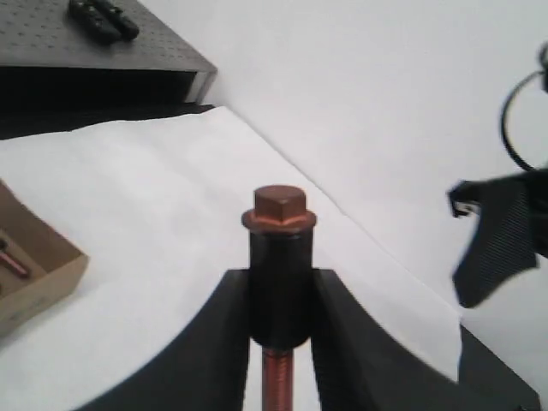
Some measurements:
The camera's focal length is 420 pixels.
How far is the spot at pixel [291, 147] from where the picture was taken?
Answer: ~0.780 m
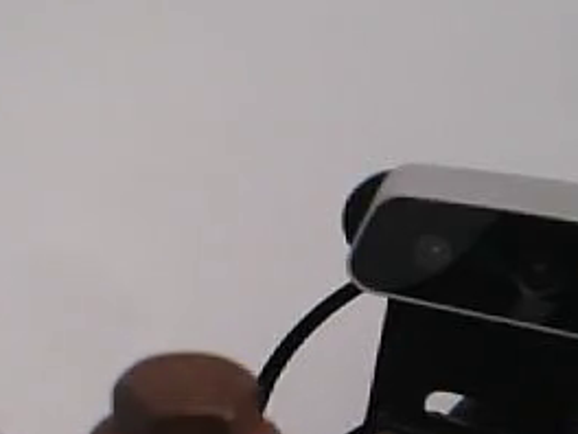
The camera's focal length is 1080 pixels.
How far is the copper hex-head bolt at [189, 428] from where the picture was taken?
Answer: ~0.100 m
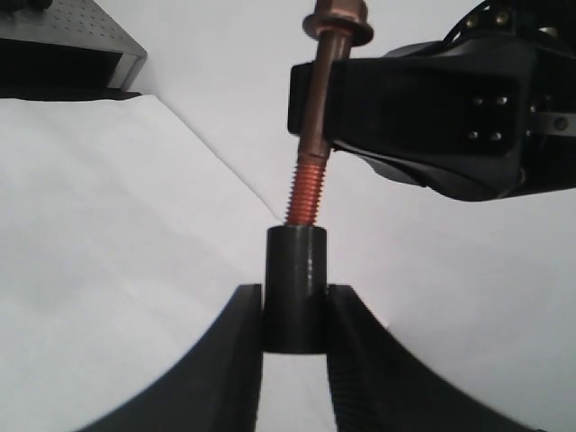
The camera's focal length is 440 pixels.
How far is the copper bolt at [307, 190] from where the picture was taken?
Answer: ~0.122 m
